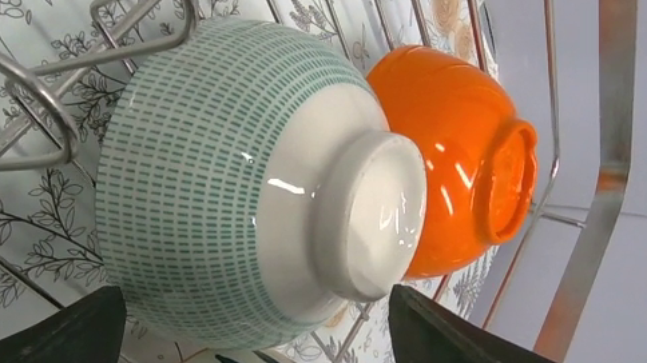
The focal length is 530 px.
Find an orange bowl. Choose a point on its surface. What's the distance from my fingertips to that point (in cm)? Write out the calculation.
Where the fingertips would meet: pixel (254, 297), depth ≈ 14.9 cm
Orange bowl: pixel (439, 100), depth ≈ 20.7 cm
Ahead = object depth − fingertip depth = 20.7 − 14.9 = 5.8 cm
Right of the fingertips ≈ 7.2 cm
Down from the fingertips ≈ -7.0 cm
Straight-line distance = √(ahead² + right² + down²) = √(5.8² + 7.2² + (-7.0)²) = 11.6 cm
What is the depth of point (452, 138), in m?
0.201
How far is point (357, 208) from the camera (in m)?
0.134
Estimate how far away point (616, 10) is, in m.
0.201
